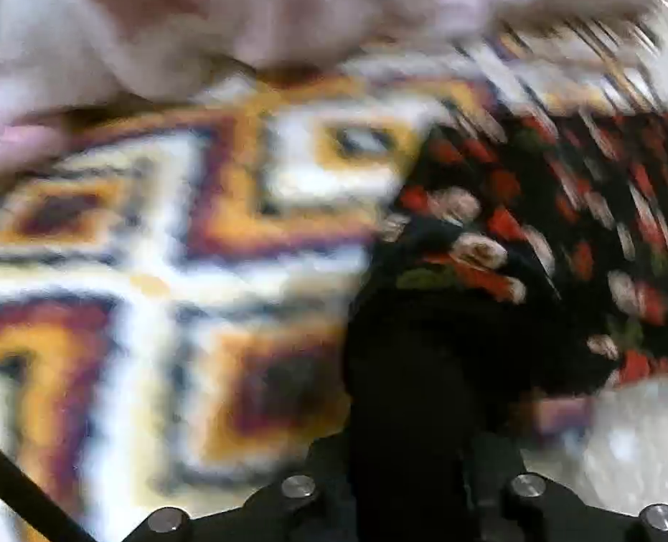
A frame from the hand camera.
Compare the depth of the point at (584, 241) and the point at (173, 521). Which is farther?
point at (584, 241)
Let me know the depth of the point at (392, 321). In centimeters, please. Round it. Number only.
13
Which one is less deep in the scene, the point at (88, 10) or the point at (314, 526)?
point at (314, 526)
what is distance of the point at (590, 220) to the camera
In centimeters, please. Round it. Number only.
17
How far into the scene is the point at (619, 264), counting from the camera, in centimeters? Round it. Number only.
16
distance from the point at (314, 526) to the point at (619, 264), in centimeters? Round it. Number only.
16
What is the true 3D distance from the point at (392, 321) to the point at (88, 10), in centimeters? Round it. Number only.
17
